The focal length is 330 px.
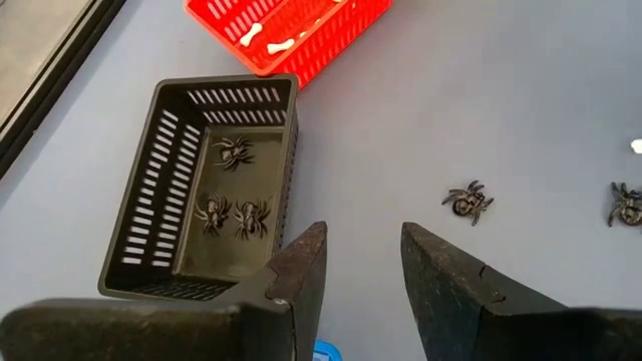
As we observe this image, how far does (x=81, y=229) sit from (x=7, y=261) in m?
0.078

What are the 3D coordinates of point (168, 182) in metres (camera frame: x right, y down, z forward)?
(-0.119, -0.001, 0.248)

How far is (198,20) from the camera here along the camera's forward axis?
9.91 inches

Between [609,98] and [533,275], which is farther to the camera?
[609,98]

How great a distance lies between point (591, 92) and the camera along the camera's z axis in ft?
0.747

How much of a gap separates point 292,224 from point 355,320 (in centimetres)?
8.1

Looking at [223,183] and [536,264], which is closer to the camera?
[536,264]

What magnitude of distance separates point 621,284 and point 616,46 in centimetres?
16.9

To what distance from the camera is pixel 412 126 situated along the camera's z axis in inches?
9.78

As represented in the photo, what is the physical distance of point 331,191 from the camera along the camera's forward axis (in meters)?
0.247

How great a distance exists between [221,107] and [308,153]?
0.257 feet

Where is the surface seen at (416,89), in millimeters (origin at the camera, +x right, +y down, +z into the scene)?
(74, -75, 257)

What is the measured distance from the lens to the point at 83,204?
29.4 centimetres

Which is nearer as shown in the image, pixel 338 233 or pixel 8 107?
pixel 338 233

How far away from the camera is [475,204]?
8.65 inches

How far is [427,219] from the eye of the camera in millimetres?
226

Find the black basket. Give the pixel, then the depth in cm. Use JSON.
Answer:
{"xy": [191, 191], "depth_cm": 26.6}

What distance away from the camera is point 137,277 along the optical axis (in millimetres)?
223
